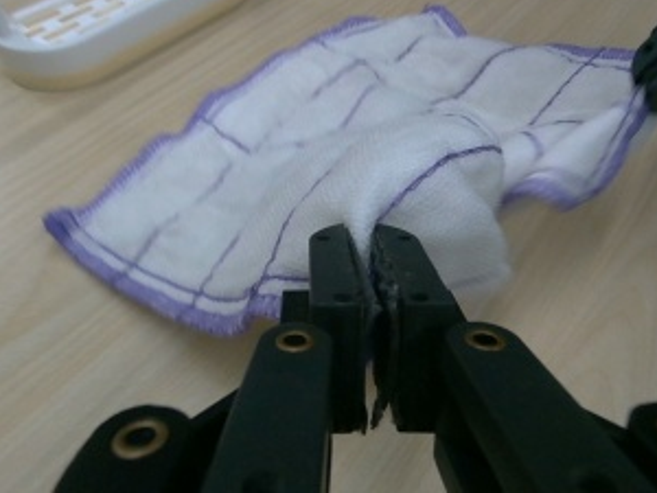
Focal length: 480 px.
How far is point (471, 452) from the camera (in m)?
0.064
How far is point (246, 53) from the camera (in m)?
0.282
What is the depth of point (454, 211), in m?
0.131
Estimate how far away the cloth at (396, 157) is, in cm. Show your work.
Real size: about 24.2 cm
Edge pixels: (46, 220), (647, 112)
Size in pixels = sqrt((647 - 46)^2 + (220 - 112)^2) = 611 px
Distance from the camera = focal length * real size / size in pixels = 480 * 24.2 / 611 = 19.0 cm
